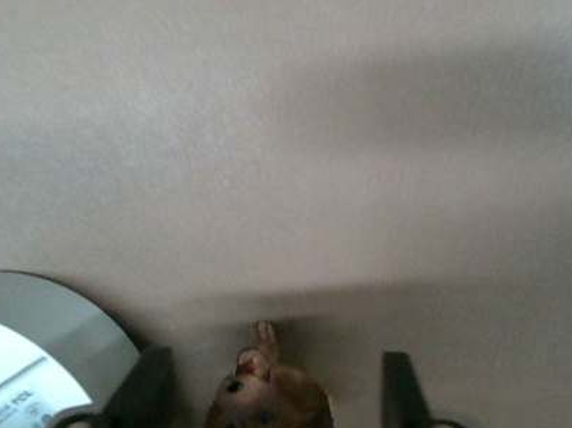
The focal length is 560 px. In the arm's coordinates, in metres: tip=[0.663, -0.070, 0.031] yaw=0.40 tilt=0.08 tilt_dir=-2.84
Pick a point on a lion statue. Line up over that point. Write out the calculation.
Lion statue: pixel (266, 427)
Spot straight below the gripper: (275, 399)
Error right in the picture: about 0.002 m
Error up in the picture: about 0.008 m (measured parallel to the ground, though from here the point appears below the landing spot)
Picture right, in the arm's axes = (cos(yaw), sin(yaw)) = (cos(0.40), sin(0.40)) = (0.921, 0.389)
Picture up, in the arm's axes = (-sin(yaw), cos(yaw)) = (-0.389, 0.921)
Move = error right * picture right + error up * picture up = 0.002 * (0.921, 0.389) + 0.008 * (-0.389, 0.921) = (-0.001, 0.008) m
New position = tip + move = (0.663, -0.070) + (-0.001, 0.008) = (0.662, -0.062) m
Length of the move = sqrt((-0.001)^2 + 0.008^2) = 0.008 m
Lined up already (within 0.02 m)? 0.008 < 0.02, so yes
